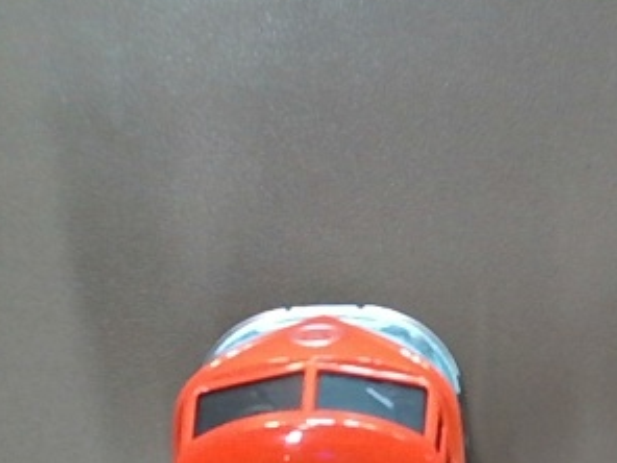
The estimated depth of pixel [536, 265] from the camera is 16.1 centimeters.
The depth of pixel [365, 443] is 11.5 centimeters.
The camera sees pixel [401, 343] at a depth of 13.6 centimeters.
Pixel [520, 247] is at a depth of 16.1 centimeters.
